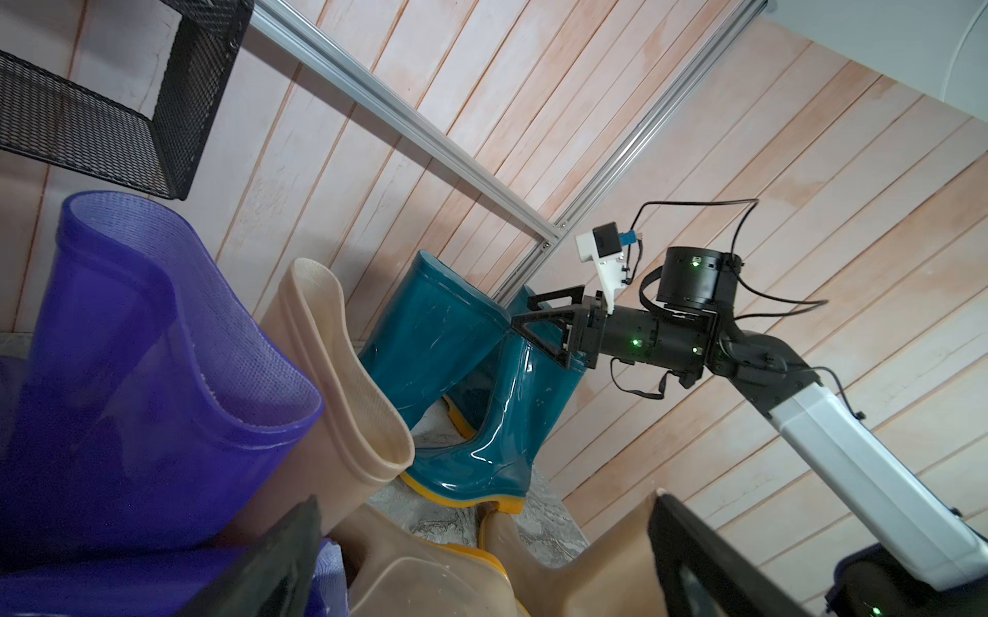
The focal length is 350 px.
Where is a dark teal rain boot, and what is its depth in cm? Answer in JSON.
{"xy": [440, 326], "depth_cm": 43.1}
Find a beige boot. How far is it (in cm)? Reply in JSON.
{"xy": [605, 583], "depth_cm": 38.6}
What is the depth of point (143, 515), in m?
0.173
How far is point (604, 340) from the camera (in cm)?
37.2
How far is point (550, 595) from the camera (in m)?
0.420
